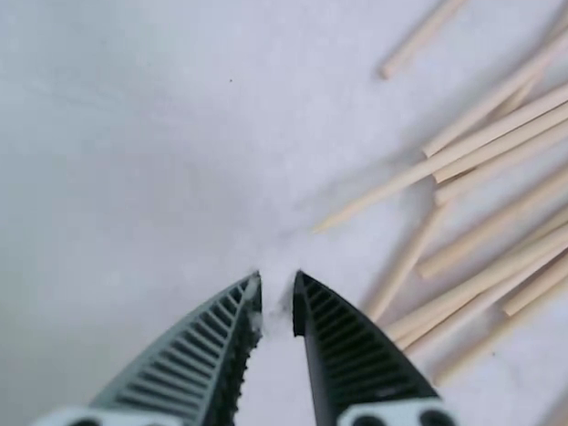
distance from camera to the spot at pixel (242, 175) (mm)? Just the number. 169
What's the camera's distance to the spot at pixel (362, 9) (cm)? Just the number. 16.2
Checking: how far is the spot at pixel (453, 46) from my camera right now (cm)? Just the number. 16.4
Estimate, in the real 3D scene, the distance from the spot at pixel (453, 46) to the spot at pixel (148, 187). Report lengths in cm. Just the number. 13.5
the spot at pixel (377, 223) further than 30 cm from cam no
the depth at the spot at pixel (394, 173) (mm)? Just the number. 168
